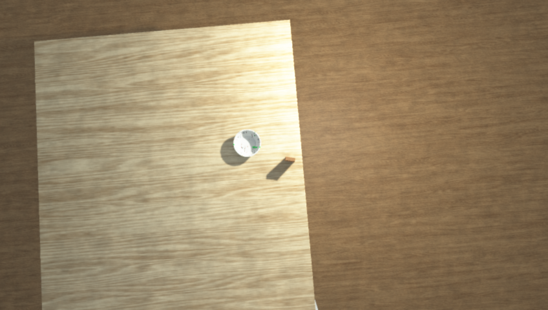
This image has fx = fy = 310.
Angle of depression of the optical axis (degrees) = 86
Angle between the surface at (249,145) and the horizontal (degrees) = 0
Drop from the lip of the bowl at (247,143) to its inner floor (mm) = 26
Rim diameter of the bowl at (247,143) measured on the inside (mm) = 95
